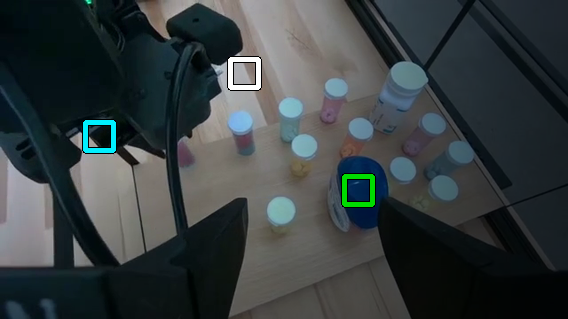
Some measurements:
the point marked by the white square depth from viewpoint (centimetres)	46.7
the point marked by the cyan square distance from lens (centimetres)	20.7
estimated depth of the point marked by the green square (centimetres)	24.7
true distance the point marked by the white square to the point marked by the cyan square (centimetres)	29.5
